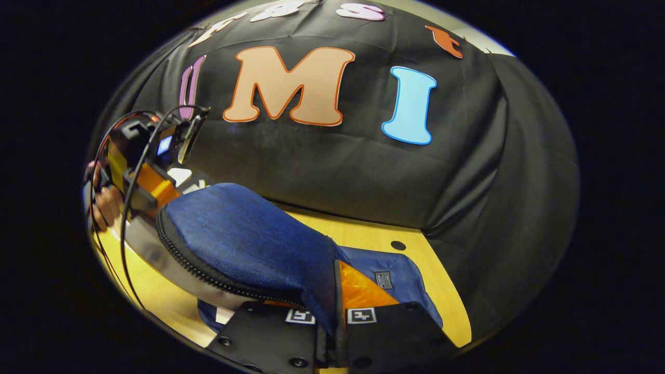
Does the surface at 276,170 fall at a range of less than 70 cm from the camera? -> Yes
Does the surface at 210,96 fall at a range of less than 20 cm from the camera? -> No
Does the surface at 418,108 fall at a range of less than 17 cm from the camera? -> No
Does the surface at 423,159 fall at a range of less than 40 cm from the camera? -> No
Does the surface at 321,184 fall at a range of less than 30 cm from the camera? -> No
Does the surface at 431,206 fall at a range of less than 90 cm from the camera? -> Yes
